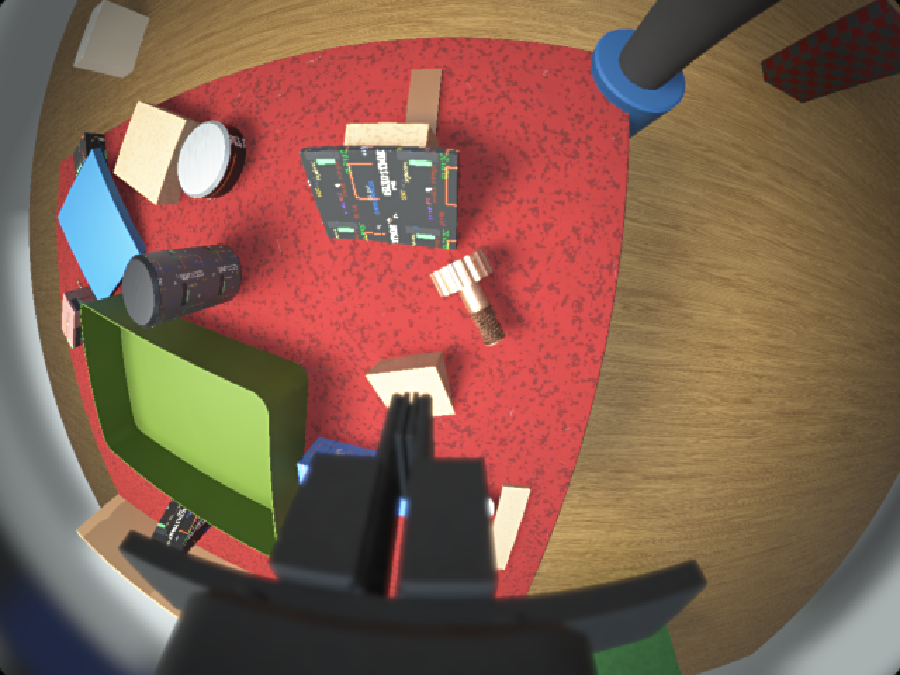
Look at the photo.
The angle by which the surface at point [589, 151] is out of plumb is 90°.
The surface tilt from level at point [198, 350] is 90°.
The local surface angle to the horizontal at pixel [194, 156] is 0°.
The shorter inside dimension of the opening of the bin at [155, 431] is 25 centimeters.
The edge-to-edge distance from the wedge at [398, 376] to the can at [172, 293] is 18 centimeters.
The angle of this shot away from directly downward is 18°.
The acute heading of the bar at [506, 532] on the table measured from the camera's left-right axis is 85°.
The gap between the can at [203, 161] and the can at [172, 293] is 5 centimeters.
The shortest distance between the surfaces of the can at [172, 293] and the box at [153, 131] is 9 centimeters.
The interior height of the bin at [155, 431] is 8 centimeters.
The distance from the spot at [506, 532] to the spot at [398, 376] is 24 centimeters.
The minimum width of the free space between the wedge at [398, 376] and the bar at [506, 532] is 10 centimeters.
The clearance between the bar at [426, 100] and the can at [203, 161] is 17 centimeters.
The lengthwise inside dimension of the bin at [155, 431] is 38 centimeters.
